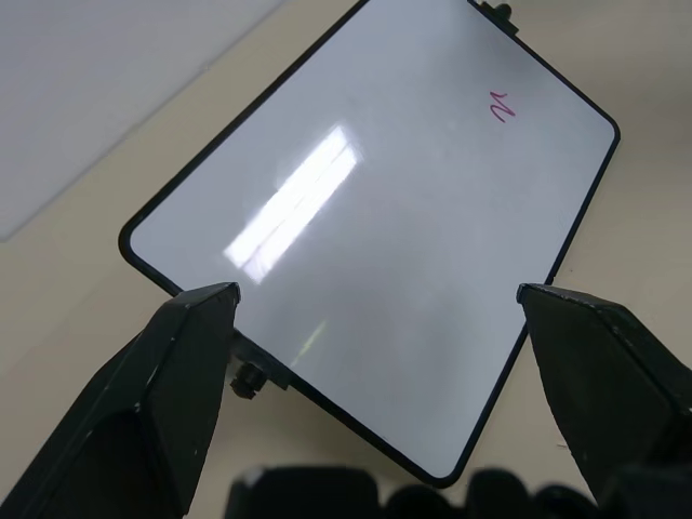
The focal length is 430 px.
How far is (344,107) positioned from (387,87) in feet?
0.107

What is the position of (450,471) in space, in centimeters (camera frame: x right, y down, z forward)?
(4.9, 10.0, 20.2)

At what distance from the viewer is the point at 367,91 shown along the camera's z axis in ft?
0.786

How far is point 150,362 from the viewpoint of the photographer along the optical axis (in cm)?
6.3

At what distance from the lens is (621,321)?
7.1 cm

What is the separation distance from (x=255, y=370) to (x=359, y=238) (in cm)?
8.2

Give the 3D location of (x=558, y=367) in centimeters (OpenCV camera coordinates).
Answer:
(4.3, 2.1, 8.6)

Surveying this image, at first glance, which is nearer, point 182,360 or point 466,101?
point 182,360

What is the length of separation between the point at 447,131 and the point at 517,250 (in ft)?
0.265

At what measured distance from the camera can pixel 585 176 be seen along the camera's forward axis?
282 millimetres

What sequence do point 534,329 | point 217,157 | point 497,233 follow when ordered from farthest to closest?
point 497,233 > point 217,157 > point 534,329

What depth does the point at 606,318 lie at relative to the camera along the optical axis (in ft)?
0.238

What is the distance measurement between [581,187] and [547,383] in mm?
229

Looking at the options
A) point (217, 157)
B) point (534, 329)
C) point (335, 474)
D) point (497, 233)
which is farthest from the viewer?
point (497, 233)

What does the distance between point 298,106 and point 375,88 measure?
4.9cm

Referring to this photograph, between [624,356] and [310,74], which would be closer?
[624,356]

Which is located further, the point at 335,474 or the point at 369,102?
the point at 369,102

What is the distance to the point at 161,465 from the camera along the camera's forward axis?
0.063m

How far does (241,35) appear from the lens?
0.426m

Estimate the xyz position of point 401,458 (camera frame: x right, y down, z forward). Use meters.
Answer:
(0.026, 0.092, 0.199)

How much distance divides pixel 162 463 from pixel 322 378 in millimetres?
137

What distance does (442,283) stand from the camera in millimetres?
226

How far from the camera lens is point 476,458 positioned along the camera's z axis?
0.684 feet
